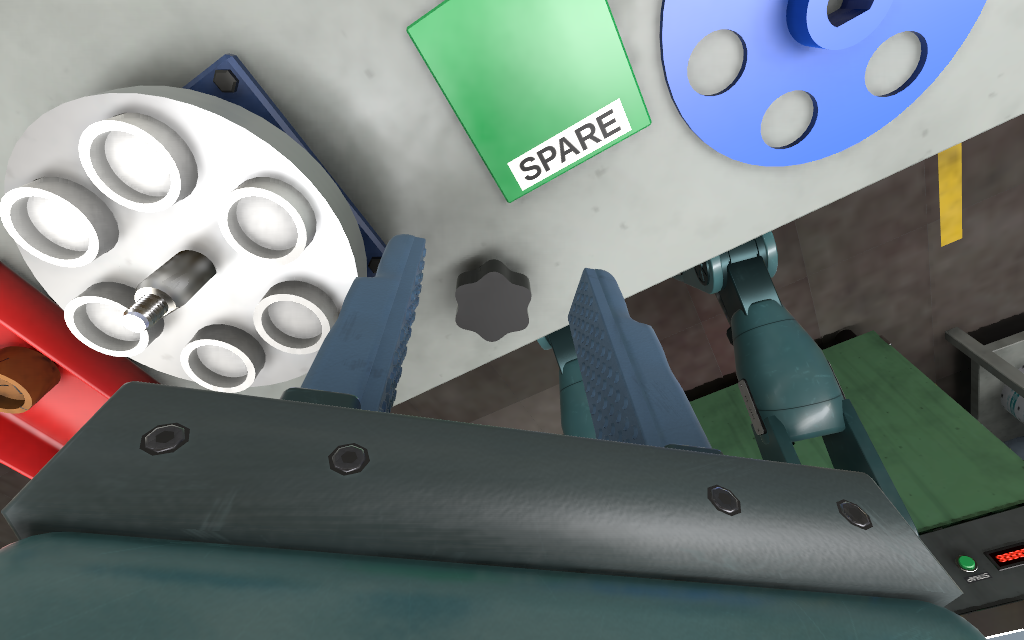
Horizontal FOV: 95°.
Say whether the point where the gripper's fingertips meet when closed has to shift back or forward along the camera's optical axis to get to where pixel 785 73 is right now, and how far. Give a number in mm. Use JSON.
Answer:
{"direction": "forward", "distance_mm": 64}

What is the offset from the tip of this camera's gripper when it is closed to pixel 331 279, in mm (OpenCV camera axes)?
(-80, -6, 66)

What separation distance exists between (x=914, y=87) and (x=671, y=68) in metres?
0.117

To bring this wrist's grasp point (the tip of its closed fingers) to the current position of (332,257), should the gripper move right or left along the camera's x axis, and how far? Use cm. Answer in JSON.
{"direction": "left", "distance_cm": 7.7}

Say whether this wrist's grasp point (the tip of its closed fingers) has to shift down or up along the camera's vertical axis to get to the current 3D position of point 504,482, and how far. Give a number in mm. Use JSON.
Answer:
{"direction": "down", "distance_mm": 34}

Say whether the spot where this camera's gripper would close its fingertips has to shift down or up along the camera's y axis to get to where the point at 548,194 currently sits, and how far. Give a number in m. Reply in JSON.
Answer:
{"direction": "up", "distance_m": 0.053}

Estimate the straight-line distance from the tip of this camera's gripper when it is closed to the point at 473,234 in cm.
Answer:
11.4

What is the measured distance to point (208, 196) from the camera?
0.194 m

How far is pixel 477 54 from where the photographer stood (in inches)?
8.15

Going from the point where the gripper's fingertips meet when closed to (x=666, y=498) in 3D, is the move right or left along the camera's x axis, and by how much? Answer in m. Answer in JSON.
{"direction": "right", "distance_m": 0.024}

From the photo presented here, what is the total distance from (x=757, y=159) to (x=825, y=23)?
0.200 ft

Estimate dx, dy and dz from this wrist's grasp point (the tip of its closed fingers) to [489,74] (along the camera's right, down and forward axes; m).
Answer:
(-0.007, -0.097, 0.060)

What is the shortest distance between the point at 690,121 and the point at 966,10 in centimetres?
12.0

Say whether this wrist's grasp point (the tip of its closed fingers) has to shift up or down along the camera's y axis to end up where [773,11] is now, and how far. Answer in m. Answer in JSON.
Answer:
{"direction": "up", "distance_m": 0.119}

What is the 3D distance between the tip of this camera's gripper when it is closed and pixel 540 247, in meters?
0.118

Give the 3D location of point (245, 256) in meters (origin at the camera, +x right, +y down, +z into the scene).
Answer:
(-0.111, -0.027, 0.197)

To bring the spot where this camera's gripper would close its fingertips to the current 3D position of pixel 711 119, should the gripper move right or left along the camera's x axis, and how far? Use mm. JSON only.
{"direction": "right", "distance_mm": 99}

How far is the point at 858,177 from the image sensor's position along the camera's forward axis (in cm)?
24.9

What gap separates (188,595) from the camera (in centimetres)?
4.2

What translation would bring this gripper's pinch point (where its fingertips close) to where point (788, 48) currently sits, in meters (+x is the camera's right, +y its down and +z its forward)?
(0.127, -0.108, 0.058)
